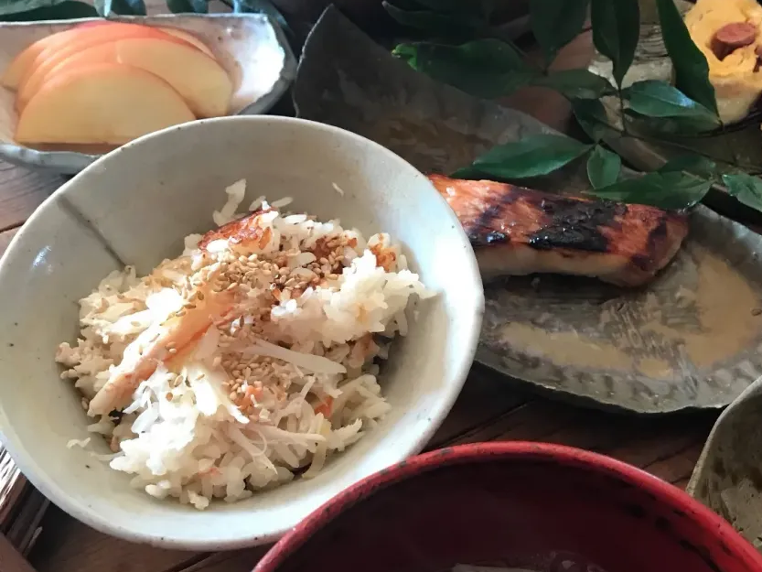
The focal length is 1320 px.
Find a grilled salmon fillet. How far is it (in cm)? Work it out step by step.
Position in the image: (561, 232)
Endpoints: (434, 187), (676, 250)
Span in pixels = √((676 − 434)² + (250 − 187)²) = 250 px
Real span ≈ 9.4 cm
Distance = focal length × real span / span in pixels = 1320 × 9.4 / 250 = 49.6 cm
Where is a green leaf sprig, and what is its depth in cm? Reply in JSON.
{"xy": [556, 24], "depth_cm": 52.9}
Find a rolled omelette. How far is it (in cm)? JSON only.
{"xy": [733, 59], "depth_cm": 55.6}
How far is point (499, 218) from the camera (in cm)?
49.3
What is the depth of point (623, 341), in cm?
49.1
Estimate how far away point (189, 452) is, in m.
0.417
